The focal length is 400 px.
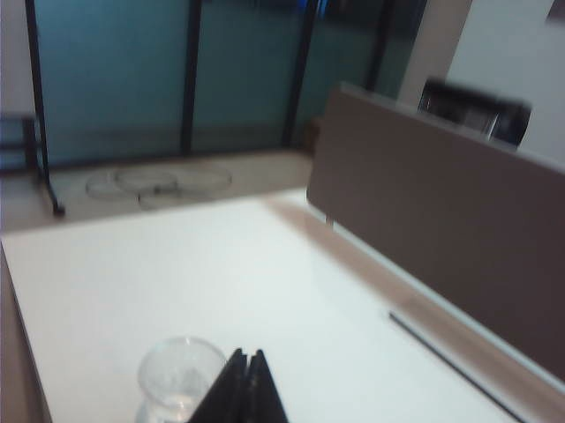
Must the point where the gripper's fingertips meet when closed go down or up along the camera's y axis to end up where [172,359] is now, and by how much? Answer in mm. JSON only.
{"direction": "down", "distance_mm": 128}

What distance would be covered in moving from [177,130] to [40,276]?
2.529 m

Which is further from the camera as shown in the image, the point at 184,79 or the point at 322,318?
the point at 184,79

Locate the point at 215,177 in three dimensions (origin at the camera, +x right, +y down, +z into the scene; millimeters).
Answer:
(-530, -242, 2965)

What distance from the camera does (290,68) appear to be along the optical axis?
11.283 feet

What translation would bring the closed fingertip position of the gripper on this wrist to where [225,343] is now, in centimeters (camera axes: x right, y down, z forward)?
(-9.0, 17.6, 54.8)

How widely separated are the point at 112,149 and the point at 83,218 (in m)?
0.810

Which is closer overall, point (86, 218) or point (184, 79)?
point (86, 218)

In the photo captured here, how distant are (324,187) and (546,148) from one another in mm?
2690

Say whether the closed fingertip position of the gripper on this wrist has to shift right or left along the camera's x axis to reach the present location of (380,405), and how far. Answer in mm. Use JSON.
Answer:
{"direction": "right", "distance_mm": 145}

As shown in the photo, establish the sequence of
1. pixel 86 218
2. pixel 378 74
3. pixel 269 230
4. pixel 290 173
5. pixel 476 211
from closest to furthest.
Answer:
pixel 476 211 < pixel 269 230 < pixel 86 218 < pixel 290 173 < pixel 378 74

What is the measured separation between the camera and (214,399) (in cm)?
8.0

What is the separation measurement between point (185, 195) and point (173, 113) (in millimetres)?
756

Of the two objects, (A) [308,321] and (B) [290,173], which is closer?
(A) [308,321]

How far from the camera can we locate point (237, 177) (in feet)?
9.979

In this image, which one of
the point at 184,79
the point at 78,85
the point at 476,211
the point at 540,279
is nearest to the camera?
the point at 540,279

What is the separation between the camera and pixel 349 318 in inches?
29.66

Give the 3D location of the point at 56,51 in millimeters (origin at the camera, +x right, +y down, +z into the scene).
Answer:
(-1364, -937, 2374)

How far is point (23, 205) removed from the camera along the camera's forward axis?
86.64 inches

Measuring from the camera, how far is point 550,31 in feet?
9.295

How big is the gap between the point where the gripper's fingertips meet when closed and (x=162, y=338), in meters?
0.588

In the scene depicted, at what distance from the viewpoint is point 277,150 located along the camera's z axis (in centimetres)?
376.1

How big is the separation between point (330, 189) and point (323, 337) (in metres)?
0.429

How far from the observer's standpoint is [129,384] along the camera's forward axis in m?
0.549

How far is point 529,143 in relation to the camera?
10.060ft

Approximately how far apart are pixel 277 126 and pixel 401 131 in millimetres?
2906

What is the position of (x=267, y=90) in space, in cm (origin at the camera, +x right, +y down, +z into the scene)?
(-16.7, -101.9, 340.7)
